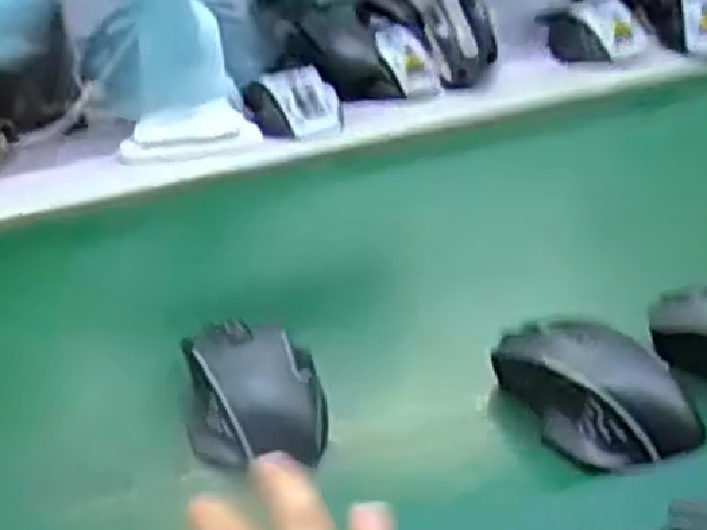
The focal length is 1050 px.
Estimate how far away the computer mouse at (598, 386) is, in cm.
54.8
